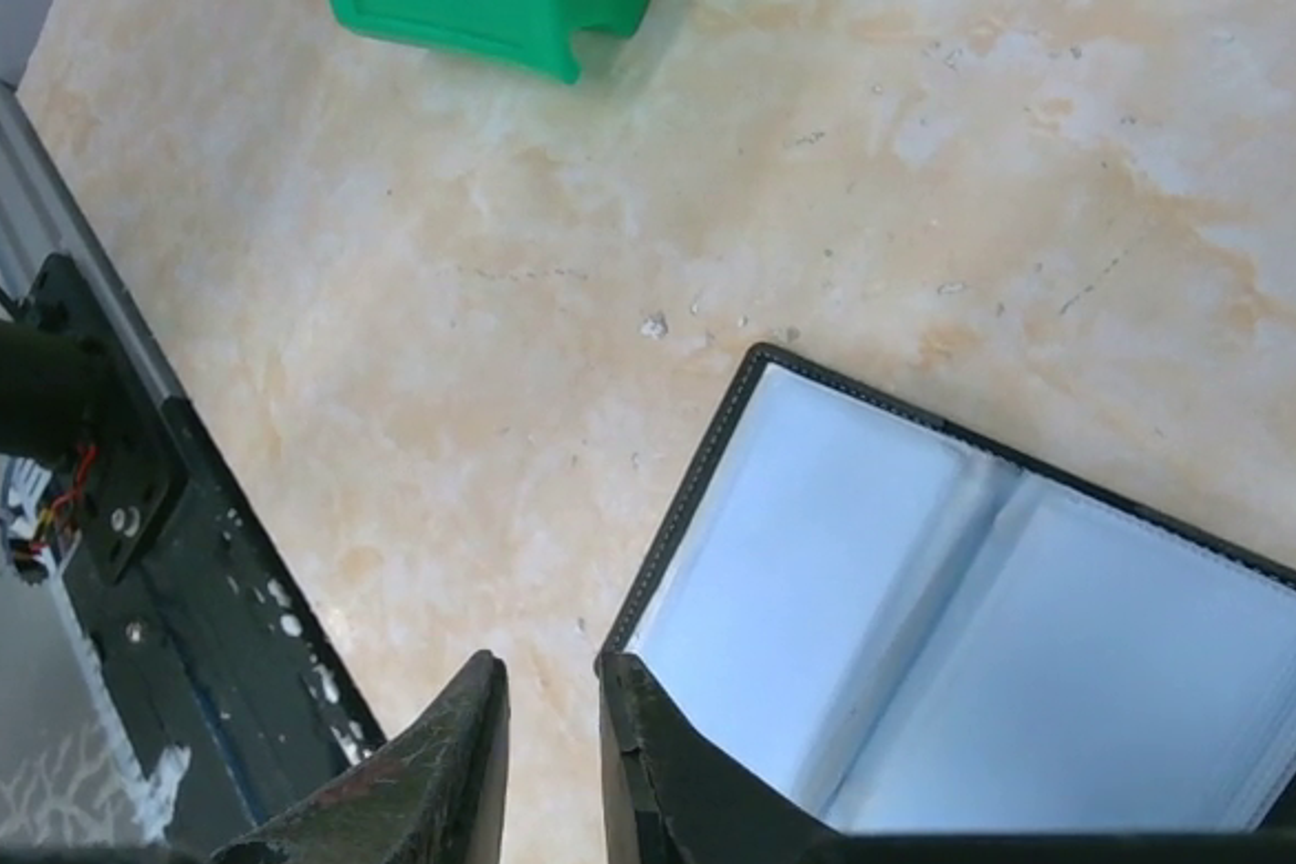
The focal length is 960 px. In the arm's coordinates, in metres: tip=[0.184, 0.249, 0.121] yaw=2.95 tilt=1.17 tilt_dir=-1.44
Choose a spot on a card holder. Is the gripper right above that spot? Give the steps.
Card holder: at (994, 657)
Spot straight below the gripper: (810, 688)
Offset right in the picture ≈ 0.043 m
Offset up in the picture ≈ 0.005 m
Picture right, in the arm's axes = (cos(yaw), sin(yaw)) = (cos(2.95), sin(2.95)) = (-0.982, 0.190)
Picture up, in the arm's axes = (-sin(yaw), cos(yaw)) = (-0.190, -0.982)
Move = offset right × picture right + offset up × picture up = 0.043 × (-0.982, 0.190) + 0.005 × (-0.190, -0.982) = (-0.043, 0.003) m
New position = tip + move = (0.184, 0.249) + (-0.043, 0.003) = (0.141, 0.252) m
Length of the move = √((-0.043)² + 0.003²) = 0.043 m
Lined up (within 0.02 m)? 0.043 ≥ 0.02, so no
